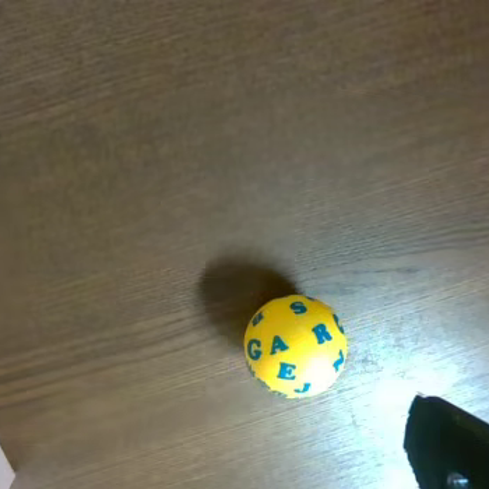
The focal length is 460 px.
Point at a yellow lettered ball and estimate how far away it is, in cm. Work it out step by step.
Position in the image: (296, 347)
Edge pixels: (279, 298), (312, 396)
Apparent size = √((312 - 279)² + (396 - 298)²) = 103 px
True size ≈ 6.2 cm
Depth = focal length · true size / apparent size = 460 · 6.2 / 103 = 27.7 cm
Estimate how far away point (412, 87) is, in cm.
31.1
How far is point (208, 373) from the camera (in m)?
0.328
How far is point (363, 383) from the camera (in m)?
0.342
